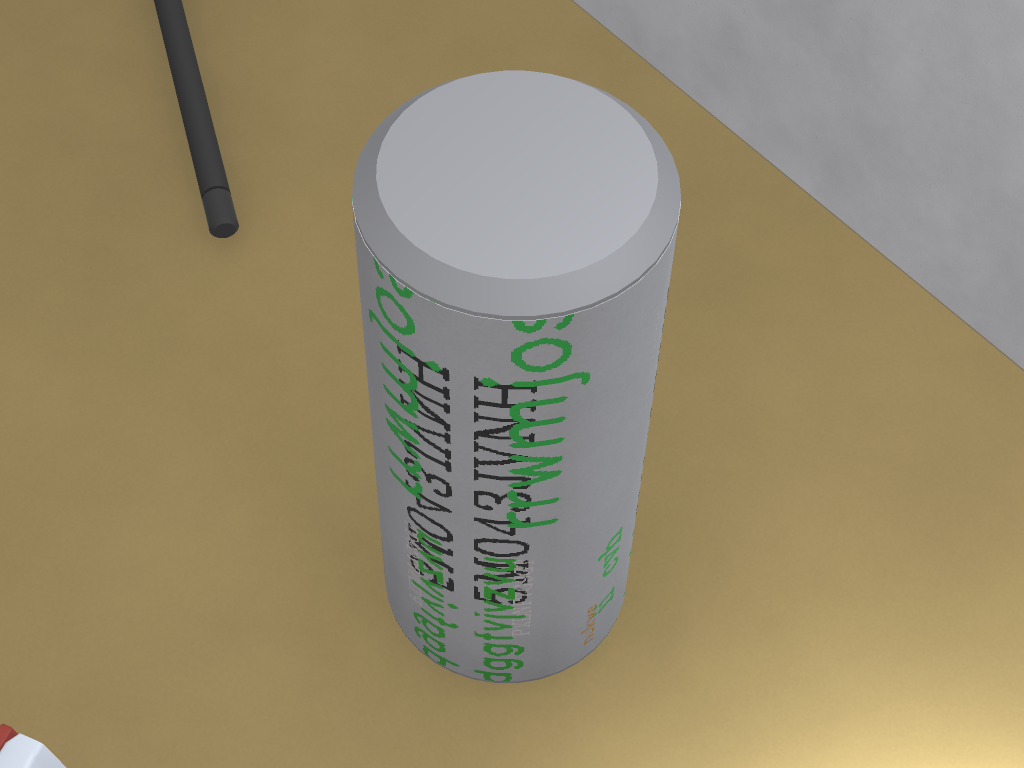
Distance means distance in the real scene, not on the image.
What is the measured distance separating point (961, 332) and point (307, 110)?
18.2 centimetres

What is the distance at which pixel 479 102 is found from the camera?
28.3 centimetres

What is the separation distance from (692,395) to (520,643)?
9.1cm

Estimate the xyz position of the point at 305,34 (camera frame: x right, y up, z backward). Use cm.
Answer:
(-5.8, 9.8, -48.5)

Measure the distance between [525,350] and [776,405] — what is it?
156mm

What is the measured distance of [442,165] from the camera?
0.275 metres

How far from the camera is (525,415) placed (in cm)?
28.4

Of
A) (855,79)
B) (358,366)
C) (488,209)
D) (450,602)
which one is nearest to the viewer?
(488,209)

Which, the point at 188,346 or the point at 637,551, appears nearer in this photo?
the point at 637,551

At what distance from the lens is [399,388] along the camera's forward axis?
0.958 ft

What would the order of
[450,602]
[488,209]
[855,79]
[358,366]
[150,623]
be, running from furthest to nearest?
1. [855,79]
2. [358,366]
3. [150,623]
4. [450,602]
5. [488,209]

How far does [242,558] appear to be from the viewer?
386 millimetres

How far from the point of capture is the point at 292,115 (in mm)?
467

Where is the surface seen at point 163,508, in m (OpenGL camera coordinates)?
(-0.079, -0.028, -0.393)

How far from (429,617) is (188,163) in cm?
16.3

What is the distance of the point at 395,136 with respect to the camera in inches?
10.97

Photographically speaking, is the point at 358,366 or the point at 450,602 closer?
the point at 450,602

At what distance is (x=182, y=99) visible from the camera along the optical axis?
460 mm

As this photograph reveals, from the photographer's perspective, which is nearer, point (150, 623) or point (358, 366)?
point (150, 623)

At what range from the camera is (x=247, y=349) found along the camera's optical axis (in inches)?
16.54

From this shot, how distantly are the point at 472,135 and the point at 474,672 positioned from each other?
0.429ft

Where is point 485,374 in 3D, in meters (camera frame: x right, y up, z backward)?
(-0.004, 0.002, -0.275)

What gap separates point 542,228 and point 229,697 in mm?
149
